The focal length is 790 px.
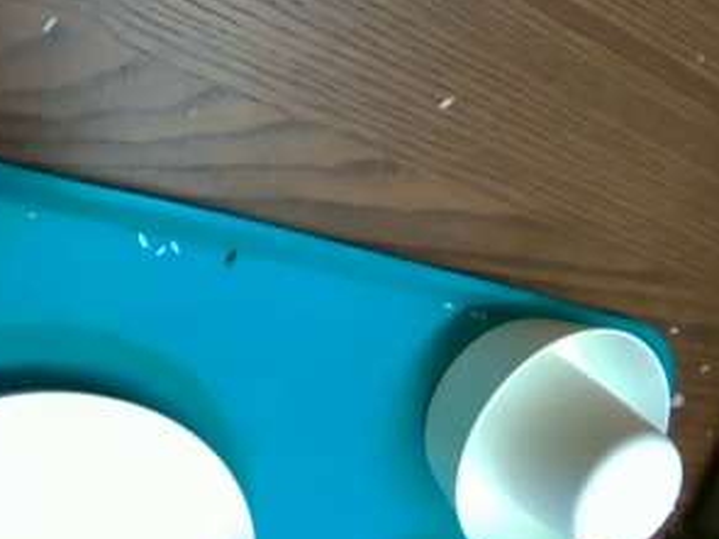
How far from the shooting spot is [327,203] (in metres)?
0.324

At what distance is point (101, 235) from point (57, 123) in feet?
0.140

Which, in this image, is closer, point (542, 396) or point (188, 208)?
point (188, 208)

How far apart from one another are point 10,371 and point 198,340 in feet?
0.236

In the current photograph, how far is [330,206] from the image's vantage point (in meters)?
0.324

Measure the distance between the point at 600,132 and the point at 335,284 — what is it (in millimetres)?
147

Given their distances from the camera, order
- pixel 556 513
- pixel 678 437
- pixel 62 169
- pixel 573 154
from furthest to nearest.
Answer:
pixel 678 437 → pixel 573 154 → pixel 556 513 → pixel 62 169

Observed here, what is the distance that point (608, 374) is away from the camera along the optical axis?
361 millimetres

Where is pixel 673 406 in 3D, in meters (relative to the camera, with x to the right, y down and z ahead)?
(0.177, 0.078, 0.468)

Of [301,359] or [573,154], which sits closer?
[301,359]

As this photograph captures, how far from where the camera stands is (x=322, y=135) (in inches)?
12.33

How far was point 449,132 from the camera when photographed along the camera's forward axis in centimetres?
34.1

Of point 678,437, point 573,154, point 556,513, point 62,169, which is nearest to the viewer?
point 62,169

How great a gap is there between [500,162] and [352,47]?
0.090 metres

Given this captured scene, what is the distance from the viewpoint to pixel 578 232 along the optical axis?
392mm

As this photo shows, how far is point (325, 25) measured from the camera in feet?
0.984

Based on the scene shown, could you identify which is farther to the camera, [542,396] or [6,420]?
[542,396]

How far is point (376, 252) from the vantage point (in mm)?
341

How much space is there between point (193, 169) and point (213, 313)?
0.058m

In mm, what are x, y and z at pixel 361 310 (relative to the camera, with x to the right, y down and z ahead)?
(0, 18, 345)

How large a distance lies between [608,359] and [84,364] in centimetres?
22.3

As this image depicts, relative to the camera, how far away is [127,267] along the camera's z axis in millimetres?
289

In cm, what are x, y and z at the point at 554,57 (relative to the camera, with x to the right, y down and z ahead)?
(8.3, -9.2, 35.3)
